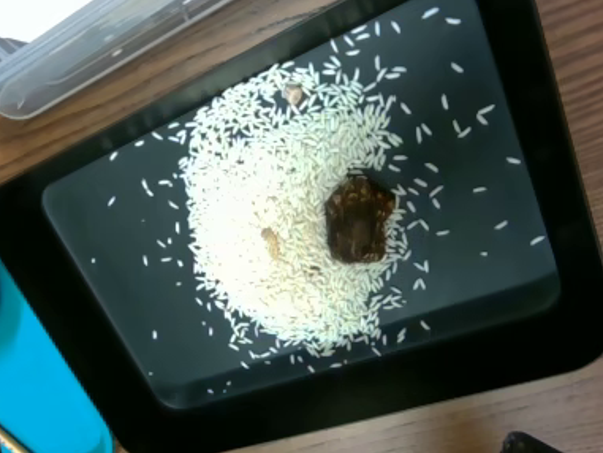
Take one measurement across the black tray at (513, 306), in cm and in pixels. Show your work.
Real size ≈ 19.7 cm
Opposite edges: (244, 55), (341, 421)
Size in pixels = √((341 − 244)² + (421 − 55)²) = 379 px
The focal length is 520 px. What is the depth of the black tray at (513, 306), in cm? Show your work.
Depth = focal length × real size / size in pixels = 520 × 19.7 / 379 = 27.0 cm
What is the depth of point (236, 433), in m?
0.310
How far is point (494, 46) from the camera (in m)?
0.220
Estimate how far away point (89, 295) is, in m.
0.319
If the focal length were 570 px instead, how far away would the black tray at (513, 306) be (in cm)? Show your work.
Depth = focal length × real size / size in pixels = 570 × 19.7 / 379 = 29.6 cm
